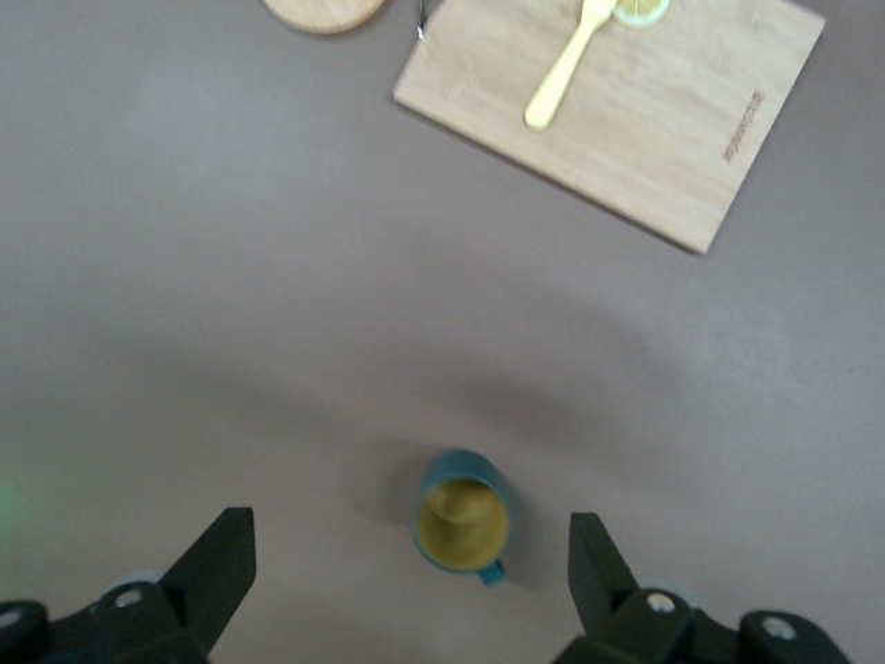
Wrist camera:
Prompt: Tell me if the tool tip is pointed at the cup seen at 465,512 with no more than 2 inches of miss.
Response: No.

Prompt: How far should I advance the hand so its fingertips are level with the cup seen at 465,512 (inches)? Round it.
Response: 14

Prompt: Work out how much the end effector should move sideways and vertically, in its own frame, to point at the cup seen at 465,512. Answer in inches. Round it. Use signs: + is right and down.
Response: [1, 6]

